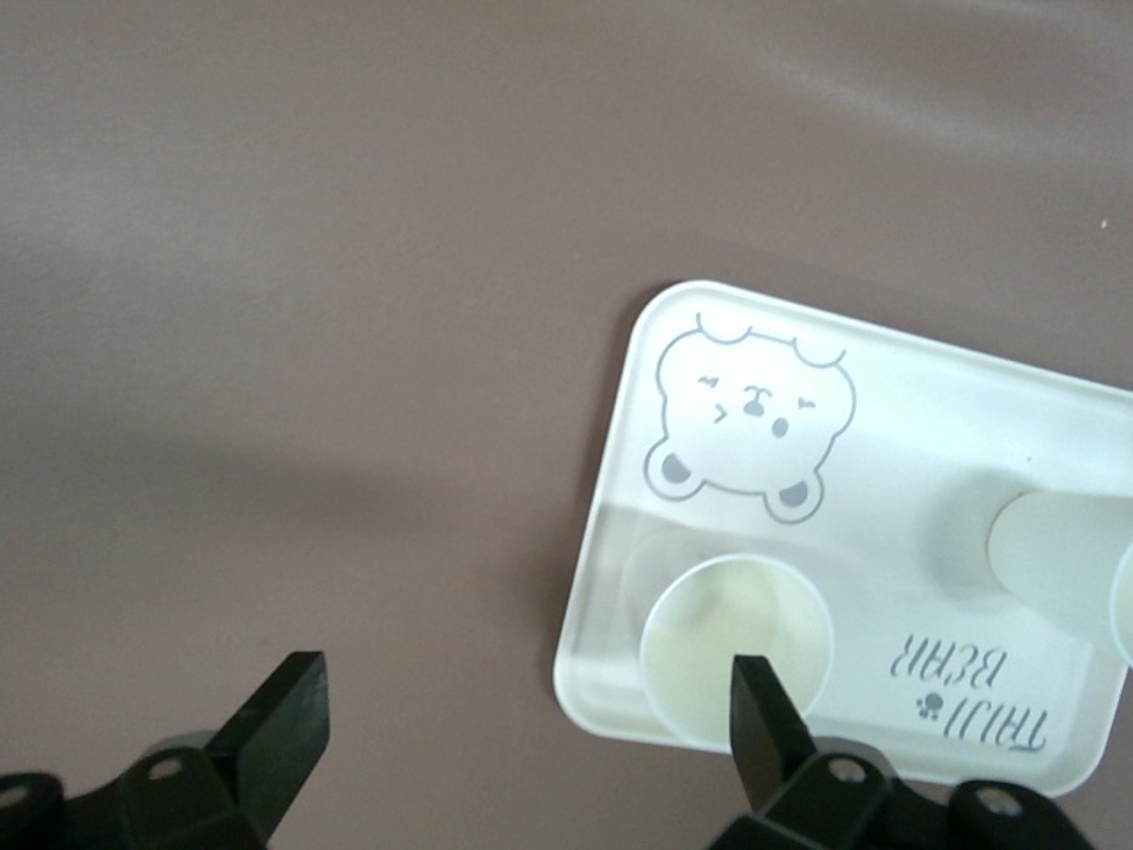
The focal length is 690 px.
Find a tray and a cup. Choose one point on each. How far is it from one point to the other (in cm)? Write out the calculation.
Tray: pixel (882, 464), depth ~ 34.4 cm
Cup: pixel (740, 602), depth ~ 33.9 cm
Difference across the image ~ 10.0 cm
Depth difference = 34.4 - 33.9 = 0.5 cm
Straight-line distance = sqrt(difference across the image**2 + depth difference**2) = sqrt(10.0**2 + 0.5**2) = 10.0 cm
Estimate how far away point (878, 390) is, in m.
0.339
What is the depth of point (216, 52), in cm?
28.7
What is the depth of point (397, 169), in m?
0.301
